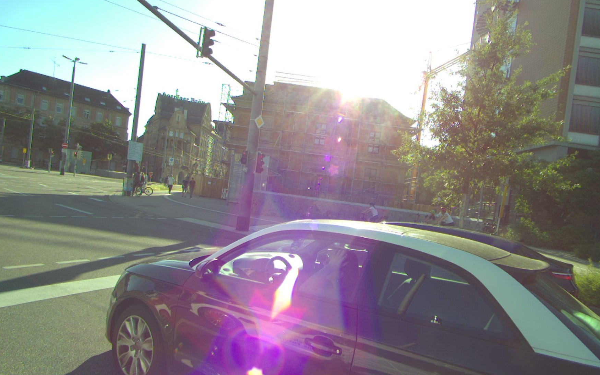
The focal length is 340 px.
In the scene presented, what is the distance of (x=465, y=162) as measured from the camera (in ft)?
29.3

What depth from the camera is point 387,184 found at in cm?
3789

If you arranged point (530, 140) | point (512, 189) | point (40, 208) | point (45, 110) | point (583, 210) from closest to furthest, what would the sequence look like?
1. point (530, 140)
2. point (40, 208)
3. point (583, 210)
4. point (512, 189)
5. point (45, 110)

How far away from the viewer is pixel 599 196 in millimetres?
20537

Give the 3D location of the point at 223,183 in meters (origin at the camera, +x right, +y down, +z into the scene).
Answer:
(-7.71, -0.36, 34.75)

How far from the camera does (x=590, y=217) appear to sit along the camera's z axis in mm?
25669

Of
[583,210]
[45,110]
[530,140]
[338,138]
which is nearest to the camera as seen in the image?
[530,140]

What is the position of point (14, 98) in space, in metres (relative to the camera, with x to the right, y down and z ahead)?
(-58.94, -17.59, 73.00)

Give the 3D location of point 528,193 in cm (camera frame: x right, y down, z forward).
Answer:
(1676, 43, 2429)

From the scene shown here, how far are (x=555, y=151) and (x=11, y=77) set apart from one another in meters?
96.1

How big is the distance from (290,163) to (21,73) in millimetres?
73439

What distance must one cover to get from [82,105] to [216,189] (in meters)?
65.0

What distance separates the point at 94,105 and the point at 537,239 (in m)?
90.8

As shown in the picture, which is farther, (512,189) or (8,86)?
(8,86)

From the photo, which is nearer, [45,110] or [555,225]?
[555,225]

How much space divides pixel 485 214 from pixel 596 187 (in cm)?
1999

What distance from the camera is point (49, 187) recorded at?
75.8 feet

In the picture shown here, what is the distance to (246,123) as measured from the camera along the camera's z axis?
127 feet

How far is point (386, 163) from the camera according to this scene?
36.8 meters

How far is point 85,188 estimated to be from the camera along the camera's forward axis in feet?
90.9

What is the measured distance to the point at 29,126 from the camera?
66863 mm

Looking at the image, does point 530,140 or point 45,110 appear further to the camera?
point 45,110

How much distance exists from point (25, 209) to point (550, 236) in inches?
1086
